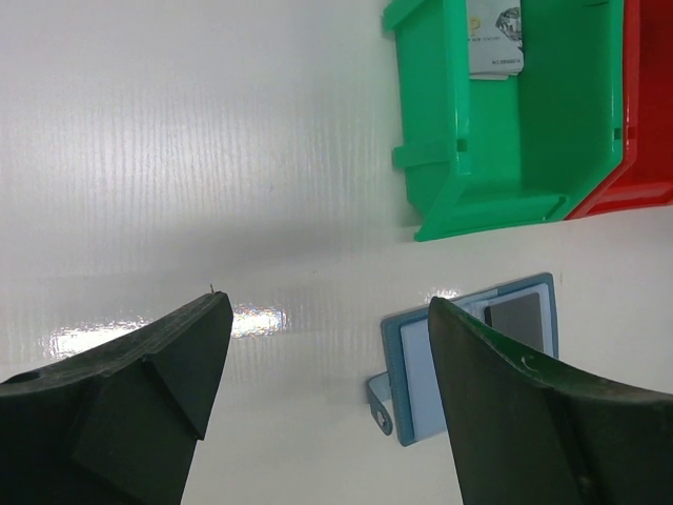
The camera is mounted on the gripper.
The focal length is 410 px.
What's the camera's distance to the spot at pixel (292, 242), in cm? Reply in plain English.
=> Along the camera's viewing axis, the spot at pixel (292, 242) is 27.2 cm out.
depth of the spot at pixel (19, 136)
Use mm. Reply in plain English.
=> The spot at pixel (19, 136) sits 219 mm from the camera.
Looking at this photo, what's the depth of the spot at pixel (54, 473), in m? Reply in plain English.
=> In this image, the depth of the spot at pixel (54, 473) is roughly 0.063 m.
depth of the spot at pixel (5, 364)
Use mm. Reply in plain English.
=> The camera sees the spot at pixel (5, 364) at a depth of 230 mm.
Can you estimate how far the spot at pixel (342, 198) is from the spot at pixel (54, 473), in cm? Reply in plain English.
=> The distance of the spot at pixel (54, 473) from the spot at pixel (342, 198) is about 23.2 cm.
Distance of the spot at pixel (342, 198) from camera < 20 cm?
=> no
